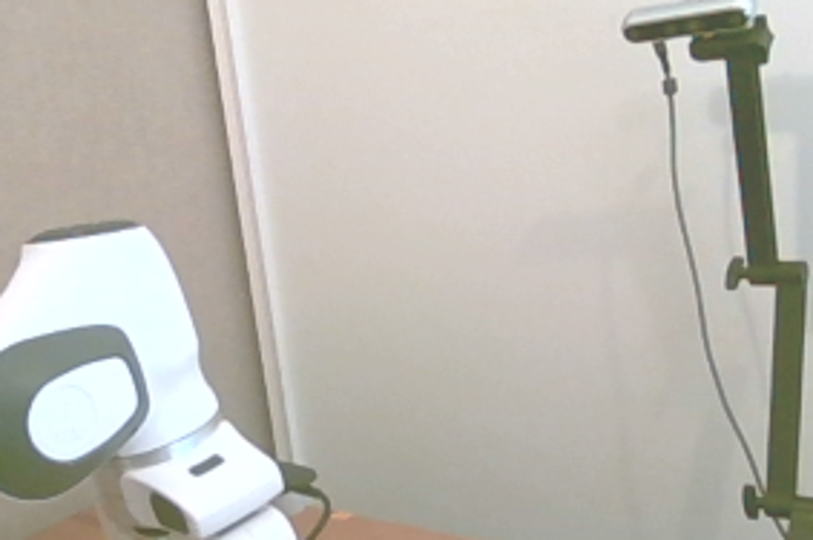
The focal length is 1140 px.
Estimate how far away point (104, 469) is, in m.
0.673
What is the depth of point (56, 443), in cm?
58.4
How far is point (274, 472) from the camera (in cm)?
65.6
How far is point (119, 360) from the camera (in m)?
0.612
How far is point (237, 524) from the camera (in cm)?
64.9
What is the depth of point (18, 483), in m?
0.582
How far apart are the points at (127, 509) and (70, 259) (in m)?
0.156
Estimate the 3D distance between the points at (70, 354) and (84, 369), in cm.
1.1
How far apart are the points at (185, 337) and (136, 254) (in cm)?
5.8
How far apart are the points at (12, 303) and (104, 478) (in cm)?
12.6
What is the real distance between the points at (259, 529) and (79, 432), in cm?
12.2
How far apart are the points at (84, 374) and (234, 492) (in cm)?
11.0
